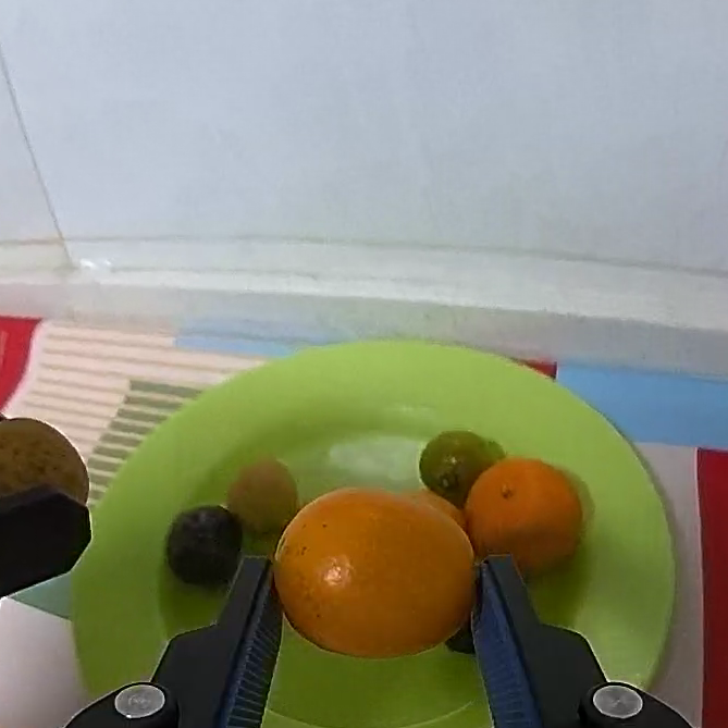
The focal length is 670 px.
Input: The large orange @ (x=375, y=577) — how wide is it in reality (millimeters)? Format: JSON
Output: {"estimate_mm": 33}
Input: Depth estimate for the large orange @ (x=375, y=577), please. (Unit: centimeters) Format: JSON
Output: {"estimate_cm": 10.2}
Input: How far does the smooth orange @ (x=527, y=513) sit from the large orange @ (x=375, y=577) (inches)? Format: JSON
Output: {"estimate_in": 4.9}
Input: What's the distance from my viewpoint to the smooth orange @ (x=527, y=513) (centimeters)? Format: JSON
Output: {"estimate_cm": 21.4}
